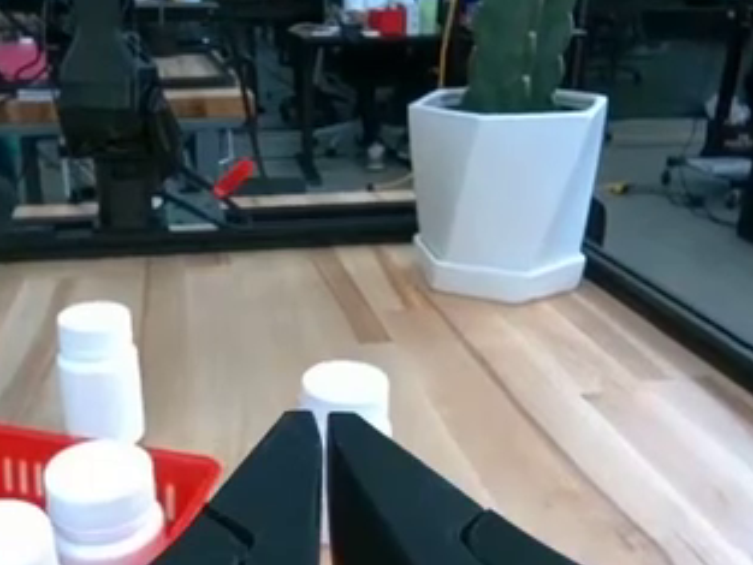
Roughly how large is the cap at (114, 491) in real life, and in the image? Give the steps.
True size: about 3.4 cm
Edge pixels: (46, 491), (155, 491)
Size in pixels = 155 - 46 = 109 px
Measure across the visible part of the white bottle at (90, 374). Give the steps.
True size: about 3.9 cm
Edge pixels: (58, 378), (137, 370)
Size in pixels = sqrt((137 - 58)^2 + (378 - 370)^2) = 79 px
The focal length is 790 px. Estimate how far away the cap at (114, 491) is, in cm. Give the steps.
Depth = focal length * true size / size in pixels = 790 * 3.4 / 109 = 24.6 cm
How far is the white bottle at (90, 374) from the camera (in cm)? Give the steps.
Depth = focal length * true size / size in pixels = 790 * 3.9 / 79 = 39.0 cm
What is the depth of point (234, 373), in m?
0.484
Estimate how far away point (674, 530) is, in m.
0.340
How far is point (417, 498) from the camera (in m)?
0.078
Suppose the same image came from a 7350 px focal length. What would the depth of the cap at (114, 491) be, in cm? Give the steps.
Depth = focal length * true size / size in pixels = 7350 * 3.4 / 109 = 229.3 cm
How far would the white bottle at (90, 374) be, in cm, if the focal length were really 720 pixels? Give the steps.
Depth = focal length * true size / size in pixels = 720 * 3.9 / 79 = 35.5 cm
